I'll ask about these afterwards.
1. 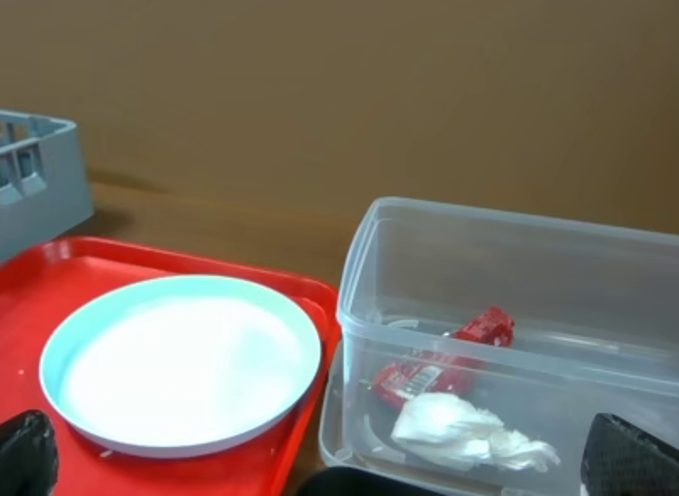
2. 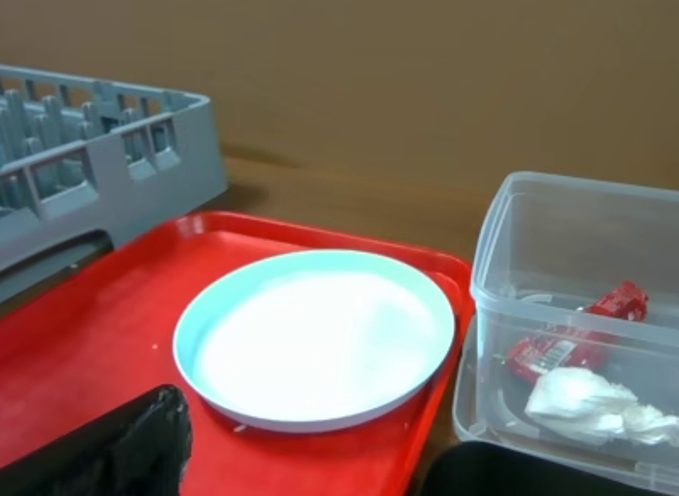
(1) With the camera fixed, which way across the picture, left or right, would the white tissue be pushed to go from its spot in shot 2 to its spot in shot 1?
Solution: left
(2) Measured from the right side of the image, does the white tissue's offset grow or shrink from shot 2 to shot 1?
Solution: grow
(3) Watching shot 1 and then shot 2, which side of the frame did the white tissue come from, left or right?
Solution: left
